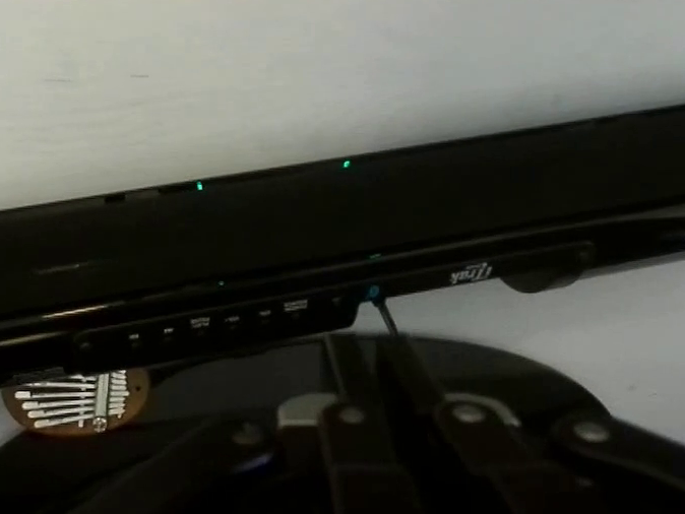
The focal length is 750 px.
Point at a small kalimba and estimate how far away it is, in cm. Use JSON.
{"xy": [81, 403], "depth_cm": 34.9}
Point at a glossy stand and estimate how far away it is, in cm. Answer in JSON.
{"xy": [498, 371], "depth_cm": 40.9}
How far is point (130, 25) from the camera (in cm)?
33.2
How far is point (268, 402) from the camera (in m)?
0.39
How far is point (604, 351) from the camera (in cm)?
42.7
